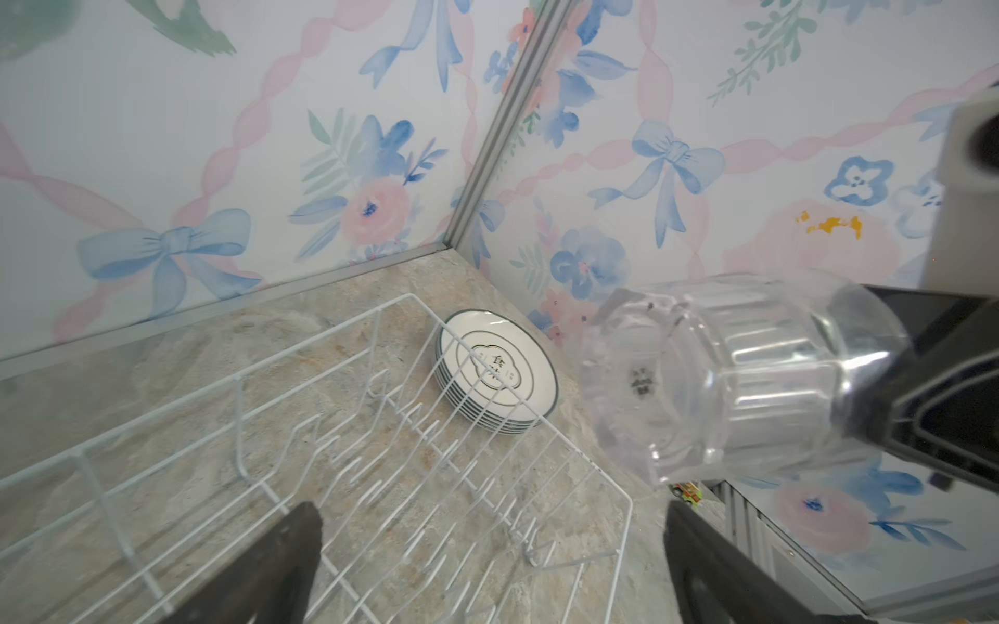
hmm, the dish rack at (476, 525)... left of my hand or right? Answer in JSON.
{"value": "left"}

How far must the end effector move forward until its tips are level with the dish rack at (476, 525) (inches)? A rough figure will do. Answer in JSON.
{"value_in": 8}

